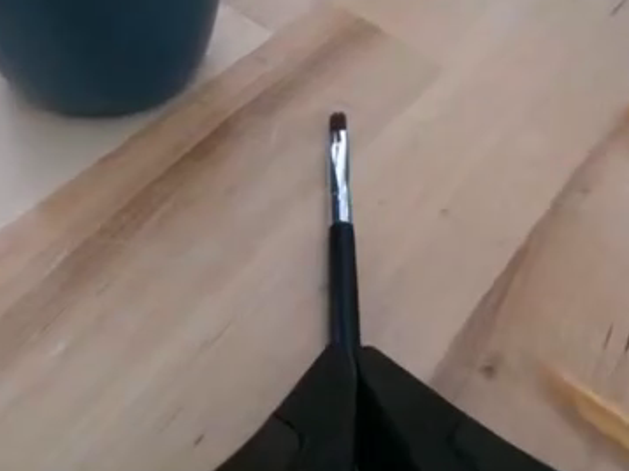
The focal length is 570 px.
### In the photo, is the silver metal ferrule at pixel (338, 137) further right or further left than the dark cup at pixel (88, 25)?
(1) right (2) left
1

### If the gripper moves 50 millimeters straight forward, do its fingertips undershoot the position level with the dark cup at pixel (88, 25)?
(1) Yes (2) No
2

### In this photo, which way must the dark cup at pixel (88, 25) travel vertically to reach the silver metal ferrule at pixel (338, 137): up or down?
(1) up (2) down
2

### If the gripper travels 100 millimeters the way it's pointing, do its fingertips stop short of the point level with the silver metal ferrule at pixel (338, 137)?
(1) Yes (2) No
2

